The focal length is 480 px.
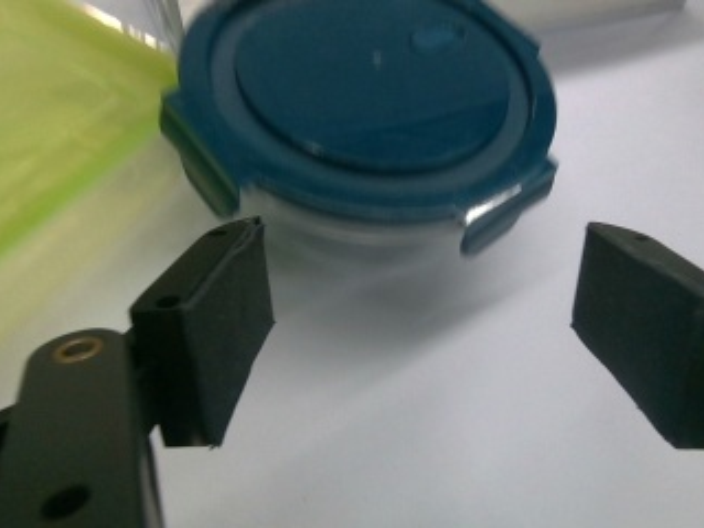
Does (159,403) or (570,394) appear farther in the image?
(570,394)

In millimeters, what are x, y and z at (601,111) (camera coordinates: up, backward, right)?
(98, -292, 160)

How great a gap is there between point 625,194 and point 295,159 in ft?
0.656

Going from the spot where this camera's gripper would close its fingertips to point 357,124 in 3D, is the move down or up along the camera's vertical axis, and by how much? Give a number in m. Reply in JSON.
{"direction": "up", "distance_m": 0.044}

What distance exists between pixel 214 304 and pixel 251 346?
1.9 cm

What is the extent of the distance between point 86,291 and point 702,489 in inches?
10.25

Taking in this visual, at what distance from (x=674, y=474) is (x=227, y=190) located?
0.205 m

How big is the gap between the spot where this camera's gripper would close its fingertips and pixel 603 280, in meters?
0.041

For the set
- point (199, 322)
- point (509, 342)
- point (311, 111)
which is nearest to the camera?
point (199, 322)

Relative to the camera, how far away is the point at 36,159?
0.228 metres

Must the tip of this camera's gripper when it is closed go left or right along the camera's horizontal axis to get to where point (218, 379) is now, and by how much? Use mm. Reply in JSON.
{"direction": "left", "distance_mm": 36}

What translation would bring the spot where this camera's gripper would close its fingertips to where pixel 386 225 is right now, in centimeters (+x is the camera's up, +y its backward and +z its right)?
(0.8, -4.7, -0.3)

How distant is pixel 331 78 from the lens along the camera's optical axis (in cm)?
17.7

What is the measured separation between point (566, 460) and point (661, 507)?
0.133 feet

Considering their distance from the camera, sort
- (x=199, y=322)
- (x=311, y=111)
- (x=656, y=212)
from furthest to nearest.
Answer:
(x=656, y=212) → (x=311, y=111) → (x=199, y=322)

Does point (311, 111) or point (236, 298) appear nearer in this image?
point (236, 298)

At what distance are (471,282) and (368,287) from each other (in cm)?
4.9

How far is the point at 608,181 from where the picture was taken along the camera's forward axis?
0.859ft

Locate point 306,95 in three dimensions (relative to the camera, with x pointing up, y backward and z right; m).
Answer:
(0.060, -0.171, -0.016)

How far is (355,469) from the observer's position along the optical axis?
174 mm

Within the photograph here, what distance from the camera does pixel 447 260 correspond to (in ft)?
0.734

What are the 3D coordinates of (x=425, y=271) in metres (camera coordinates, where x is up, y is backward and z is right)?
(-0.004, -0.219, 0.034)

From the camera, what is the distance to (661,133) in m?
0.289

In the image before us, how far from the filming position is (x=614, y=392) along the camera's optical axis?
198 millimetres

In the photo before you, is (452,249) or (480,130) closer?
(480,130)

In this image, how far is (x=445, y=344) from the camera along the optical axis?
0.202 m

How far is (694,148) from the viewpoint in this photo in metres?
0.285
